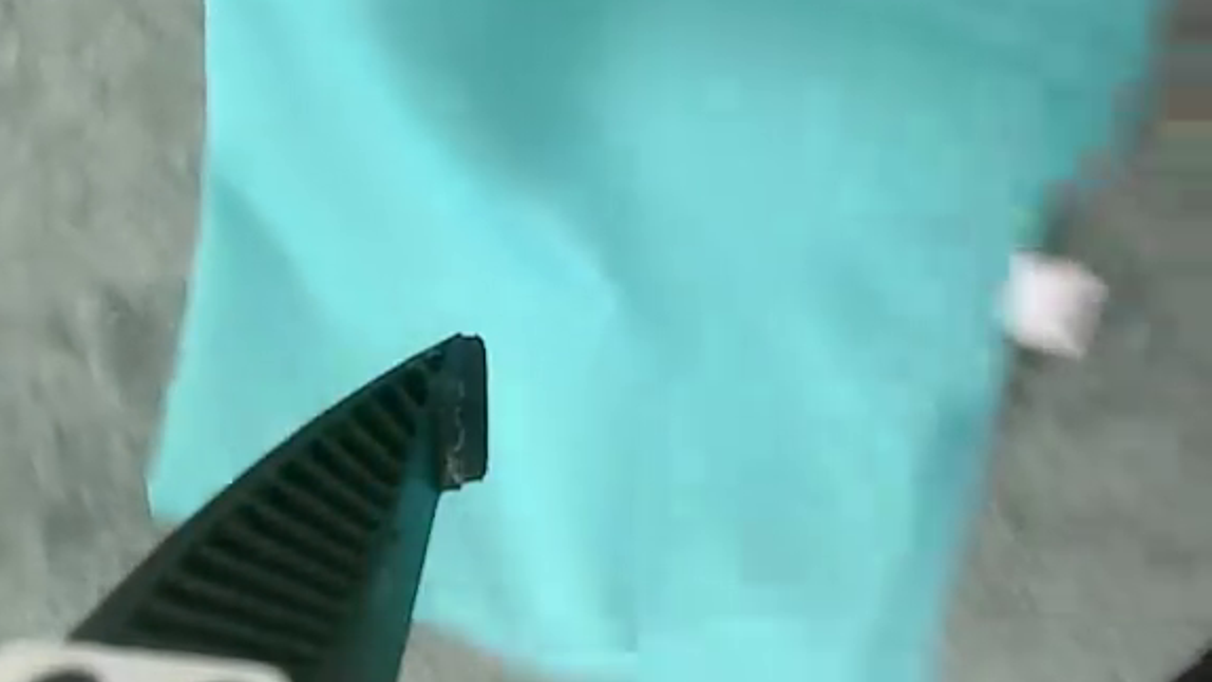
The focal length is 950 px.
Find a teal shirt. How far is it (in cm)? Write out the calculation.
Position in the image: (664, 174)
Edges: (208, 113), (1098, 303)
Size in the image = √((1098 - 208)² + (303 - 113)²) = 910 px
Real size ≈ 17.1 cm
Distance = focal length · real size / size in the image = 950 · 17.1 / 910 = 17.9 cm
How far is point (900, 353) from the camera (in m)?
0.18
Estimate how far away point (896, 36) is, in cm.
16.2
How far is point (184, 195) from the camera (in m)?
0.20
